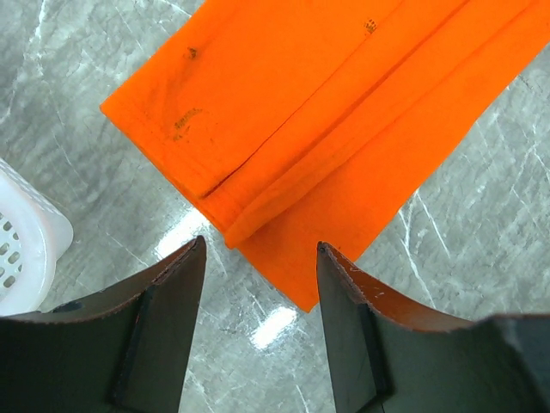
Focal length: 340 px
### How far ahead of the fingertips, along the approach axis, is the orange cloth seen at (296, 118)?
134 mm

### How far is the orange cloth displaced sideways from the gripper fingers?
right by 22 mm

